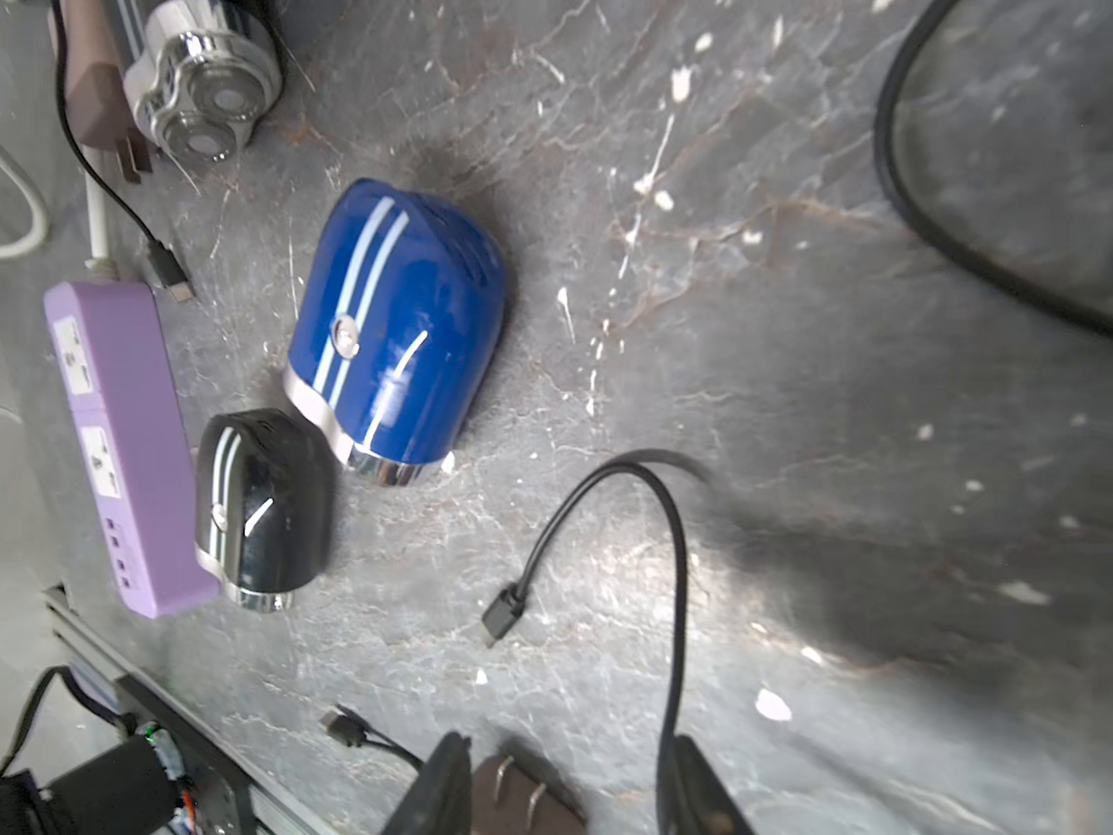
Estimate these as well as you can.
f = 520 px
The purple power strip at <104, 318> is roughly 5.1 cm across.
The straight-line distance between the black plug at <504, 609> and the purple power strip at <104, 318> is 24.3 cm.
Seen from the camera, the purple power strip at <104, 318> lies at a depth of 24.6 cm.
